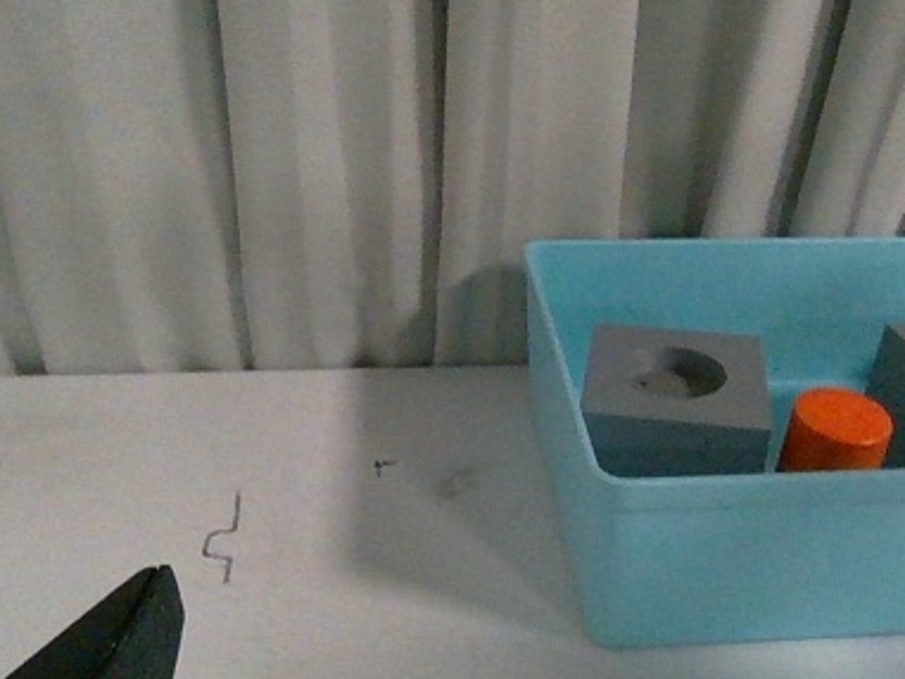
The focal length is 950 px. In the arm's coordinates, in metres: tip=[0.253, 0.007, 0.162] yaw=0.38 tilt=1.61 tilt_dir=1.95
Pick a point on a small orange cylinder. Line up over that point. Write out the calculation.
Small orange cylinder: pixel (837, 428)
Going straight down, the gripper lands: below the image
Error right in the image ≈ 0.172 m
Error up in the image ≈ 0.298 m
Image right, in the arm's axes = (cos(yaw), sin(yaw)) = (cos(0.38), sin(0.38)) = (0.929, 0.371)
Image up, in the arm's axes = (-sin(yaw), cos(yaw)) = (-0.371, 0.929)
Move = error right × image right + error up × image up = 0.172 × (0.929, 0.371) + 0.298 × (-0.371, 0.929) = (0.049, 0.341) m
Target = tip + move = (0.253, 0.007) + (0.049, 0.341) = (0.302, 0.348) m
Length of the move = √(0.049² + 0.341²) = 0.345 m
Lined up already (within 0.02 m)? 0.345 ≥ 0.02, so no
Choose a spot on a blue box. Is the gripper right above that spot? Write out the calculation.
Blue box: pixel (711, 559)
Going straight down, the gripper lands: below the image
Error right in the image ≈ 0.102 m
Error up in the image ≈ 0.232 m
Image right, in the arm's axes = (cos(yaw), sin(yaw)) = (cos(0.38), sin(0.38)) = (0.929, 0.371)
Image up, in the arm's axes = (-sin(yaw), cos(yaw)) = (-0.371, 0.929)
Move = error right × image right + error up × image up = 0.102 × (0.929, 0.371) + 0.232 × (-0.371, 0.929) = (0.009, 0.253) m
Target = tip + move = (0.253, 0.007) + (0.009, 0.253) = (0.262, 0.260) m
Length of the move = √(0.009² + 0.253²) = 0.253 m
Lined up (within 0.02 m)? 0.253 ≥ 0.02, so no
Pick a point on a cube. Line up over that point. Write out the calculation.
Cube: pixel (675, 400)
Going straight down, the gripper lands: below the image
Error right in the image ≈ 0.100 m
Error up in the image ≈ 0.314 m
Image right, in the arm's axes = (cos(yaw), sin(yaw)) = (cos(0.38), sin(0.38)) = (0.929, 0.371)
Image up, in the arm's axes = (-sin(yaw), cos(yaw)) = (-0.371, 0.929)
Move = error right × image right + error up × image up = 0.100 × (0.929, 0.371) + 0.314 × (-0.371, 0.929) = (-0.024, 0.329) m
Target = tip + move = (0.253, 0.007) + (-0.024, 0.329) = (0.229, 0.336) m
Length of the move = √((-0.024)² + 0.329²) = 0.330 m
Lined up already (within 0.02 m)? 0.330 ≥ 0.02, so no
